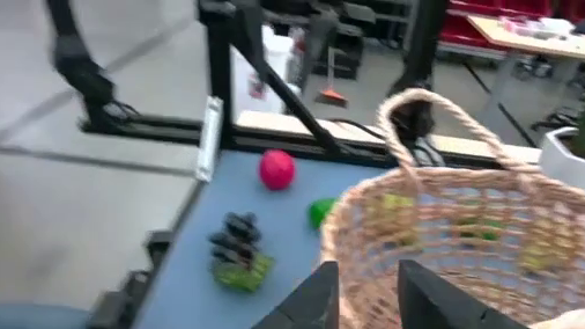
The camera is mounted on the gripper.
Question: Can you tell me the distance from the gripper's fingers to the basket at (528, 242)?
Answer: about 33 cm

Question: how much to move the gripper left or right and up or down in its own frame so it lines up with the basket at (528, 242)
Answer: right: 19 cm and down: 11 cm

